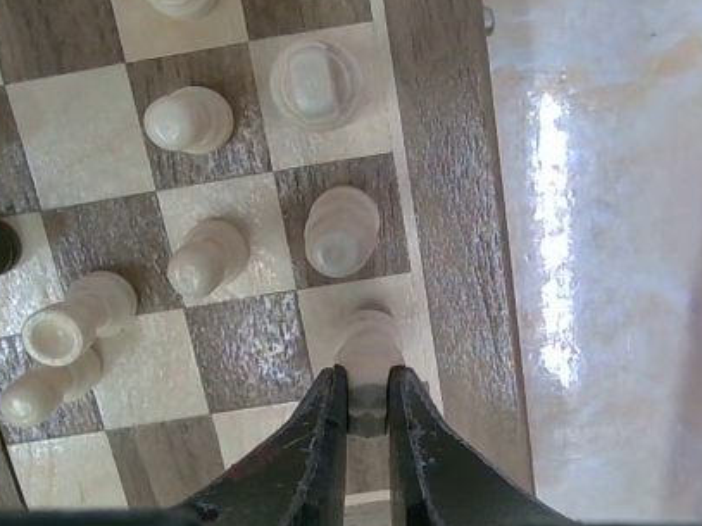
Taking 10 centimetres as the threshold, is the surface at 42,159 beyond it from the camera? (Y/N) Y
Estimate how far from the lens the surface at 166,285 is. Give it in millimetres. Roughly 177 millimetres
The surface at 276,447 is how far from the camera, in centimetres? Roughly 9.7 centimetres
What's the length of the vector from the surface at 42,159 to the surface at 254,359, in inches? Roughly 2.8 inches
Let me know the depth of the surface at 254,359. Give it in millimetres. Roughly 181 millimetres
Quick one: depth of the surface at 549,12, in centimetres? Roughly 18.1 centimetres
